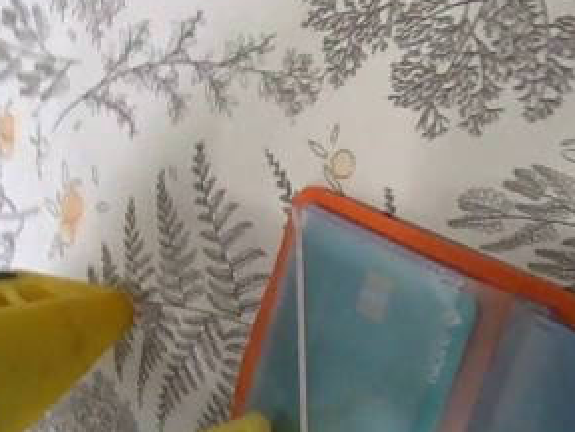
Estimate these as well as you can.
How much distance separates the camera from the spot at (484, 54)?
17.9cm.

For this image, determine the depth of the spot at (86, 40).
28.5cm.

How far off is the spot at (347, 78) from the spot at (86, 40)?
12.2cm.

